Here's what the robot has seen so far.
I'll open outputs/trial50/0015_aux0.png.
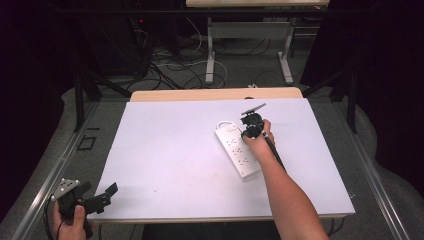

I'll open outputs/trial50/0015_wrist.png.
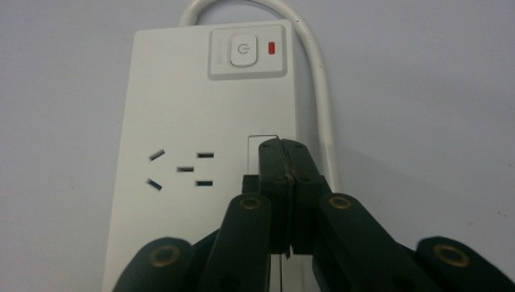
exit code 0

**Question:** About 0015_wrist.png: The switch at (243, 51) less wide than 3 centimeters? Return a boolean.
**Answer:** true

